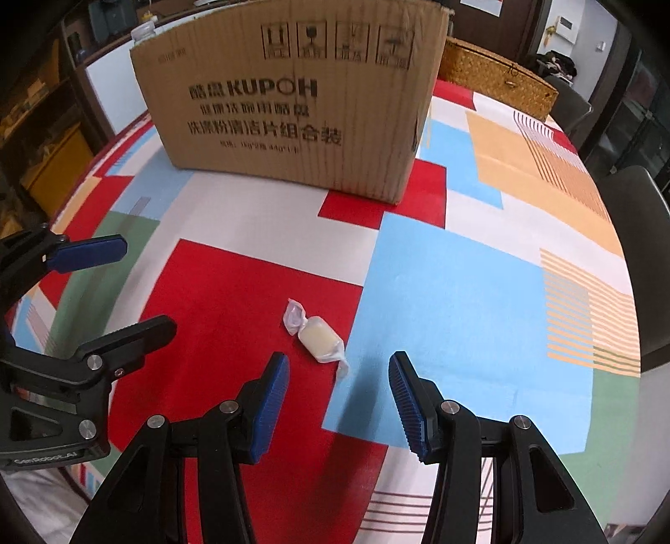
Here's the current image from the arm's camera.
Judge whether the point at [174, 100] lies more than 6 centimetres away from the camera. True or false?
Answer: true
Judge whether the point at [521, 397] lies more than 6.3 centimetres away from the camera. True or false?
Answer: true
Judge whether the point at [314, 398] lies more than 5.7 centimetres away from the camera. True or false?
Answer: true
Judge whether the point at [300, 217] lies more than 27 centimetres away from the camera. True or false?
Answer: false
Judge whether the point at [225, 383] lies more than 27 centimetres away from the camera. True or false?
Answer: false
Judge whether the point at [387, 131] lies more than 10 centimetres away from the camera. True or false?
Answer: true
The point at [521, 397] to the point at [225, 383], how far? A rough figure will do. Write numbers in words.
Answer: nineteen centimetres
